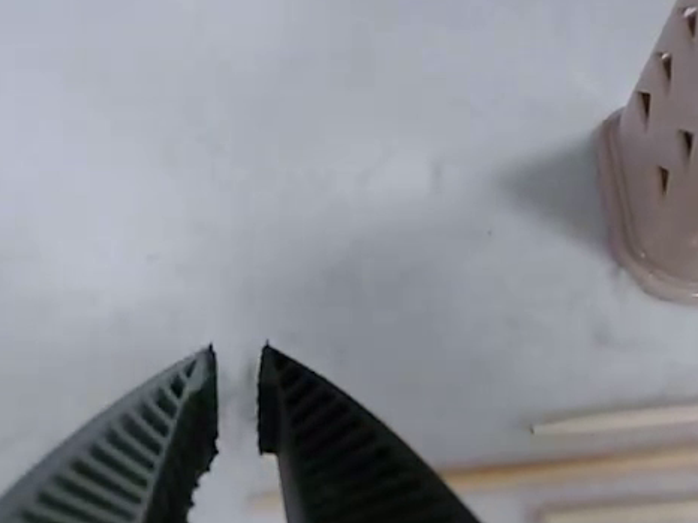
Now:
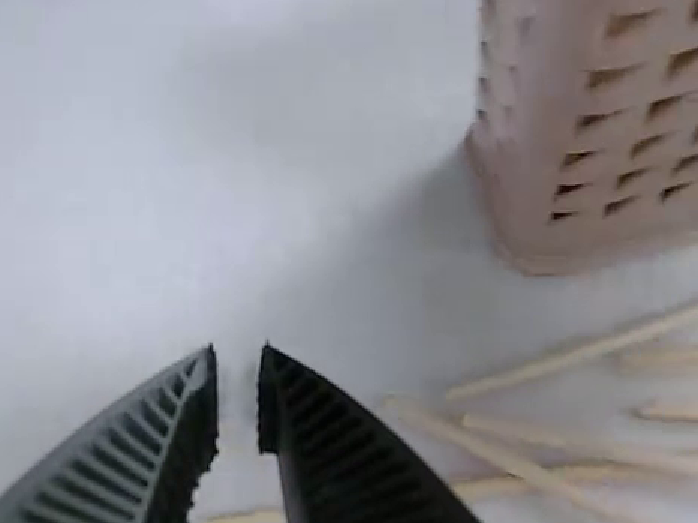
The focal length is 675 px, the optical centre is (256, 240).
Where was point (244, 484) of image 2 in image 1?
hidden
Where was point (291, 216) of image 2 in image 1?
[381, 164]
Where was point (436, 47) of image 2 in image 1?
[587, 14]
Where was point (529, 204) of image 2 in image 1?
[694, 212]
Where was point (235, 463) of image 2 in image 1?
hidden
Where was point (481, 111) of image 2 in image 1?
[646, 94]
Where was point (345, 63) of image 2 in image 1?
[476, 8]
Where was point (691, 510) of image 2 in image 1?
out of view
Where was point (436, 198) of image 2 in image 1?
[556, 183]
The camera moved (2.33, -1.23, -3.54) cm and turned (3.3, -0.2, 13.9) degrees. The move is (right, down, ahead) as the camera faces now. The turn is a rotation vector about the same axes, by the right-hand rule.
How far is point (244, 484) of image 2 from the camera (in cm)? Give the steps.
Match in image 1: hidden, so can't triangulate
Depth by eye ≈ 22.0 cm
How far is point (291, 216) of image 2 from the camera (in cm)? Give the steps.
Match in image 1: (381, 164)
Lens distortion: small
Without the rotation = (381, 164) rotated by (-3.3, 0.2, -13.9) degrees = (366, 175)
Shift in x = 366 - 291 = 75 px
Pixels from centre = 366 - 256 = 110 px
Depth = (focal length · move right - pixels from centre · move ahead) / shift = (675 · 2.33 - 110 · (-3.54)) / 75 = (1572.75 - (-389.4)) / 75 = 1962.15 / 75 = 26.2 cm
